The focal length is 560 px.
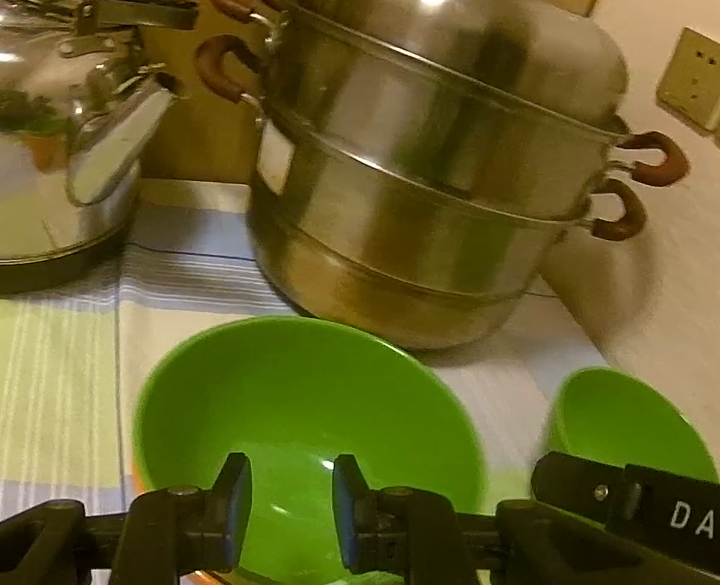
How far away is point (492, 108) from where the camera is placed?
32.1 cm

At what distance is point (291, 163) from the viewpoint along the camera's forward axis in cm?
37.9

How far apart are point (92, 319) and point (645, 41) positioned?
0.609 m

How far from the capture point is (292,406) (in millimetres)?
291

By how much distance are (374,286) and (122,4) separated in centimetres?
26.2

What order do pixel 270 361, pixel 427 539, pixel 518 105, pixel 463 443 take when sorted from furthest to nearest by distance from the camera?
pixel 518 105, pixel 270 361, pixel 463 443, pixel 427 539

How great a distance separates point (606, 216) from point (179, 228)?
15.64 inches

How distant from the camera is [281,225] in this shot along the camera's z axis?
0.407 m

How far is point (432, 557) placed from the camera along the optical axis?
0.079 meters

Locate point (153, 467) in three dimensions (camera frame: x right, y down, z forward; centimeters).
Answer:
(-8.2, 7.0, 20.5)

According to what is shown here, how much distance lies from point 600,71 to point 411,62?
144 mm

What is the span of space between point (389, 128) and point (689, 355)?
0.363 m

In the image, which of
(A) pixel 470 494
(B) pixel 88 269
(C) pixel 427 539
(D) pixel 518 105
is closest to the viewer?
(C) pixel 427 539

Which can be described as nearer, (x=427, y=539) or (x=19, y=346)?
(x=427, y=539)

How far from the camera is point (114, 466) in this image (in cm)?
28.5

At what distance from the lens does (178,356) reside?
9.41 inches

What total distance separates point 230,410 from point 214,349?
3.6 cm

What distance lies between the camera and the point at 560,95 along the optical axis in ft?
1.092

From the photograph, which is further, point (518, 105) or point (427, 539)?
point (518, 105)

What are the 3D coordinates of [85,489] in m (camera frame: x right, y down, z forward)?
(-0.149, 0.107, 0.265)

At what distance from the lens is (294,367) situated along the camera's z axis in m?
0.288

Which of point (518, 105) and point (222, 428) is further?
point (518, 105)

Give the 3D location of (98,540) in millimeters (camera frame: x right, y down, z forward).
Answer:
(-46, 44, 84)
